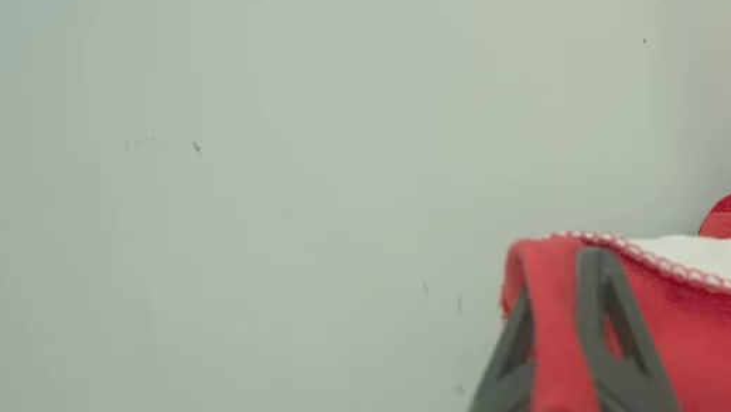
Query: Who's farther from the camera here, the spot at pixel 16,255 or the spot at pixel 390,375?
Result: Between the spot at pixel 16,255 and the spot at pixel 390,375, the greater distance from the camera belongs to the spot at pixel 390,375.
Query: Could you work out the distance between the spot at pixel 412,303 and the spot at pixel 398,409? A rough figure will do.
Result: The segment joining the spot at pixel 412,303 and the spot at pixel 398,409 has a length of 114 millimeters.
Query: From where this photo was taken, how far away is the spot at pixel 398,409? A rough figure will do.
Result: As far as I can tell, the spot at pixel 398,409 is 731 millimeters from the camera.
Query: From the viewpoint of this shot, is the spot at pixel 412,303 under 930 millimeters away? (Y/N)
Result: Y
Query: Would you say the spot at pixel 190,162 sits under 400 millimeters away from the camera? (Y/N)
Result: N
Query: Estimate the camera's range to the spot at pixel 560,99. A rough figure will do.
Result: In this image, the depth of the spot at pixel 560,99 is roughly 765 millimeters.
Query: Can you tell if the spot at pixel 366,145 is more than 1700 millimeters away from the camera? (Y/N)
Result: N
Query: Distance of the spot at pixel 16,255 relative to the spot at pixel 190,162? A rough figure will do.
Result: The 3D distance between the spot at pixel 190,162 and the spot at pixel 16,255 comes to 136 millimeters.
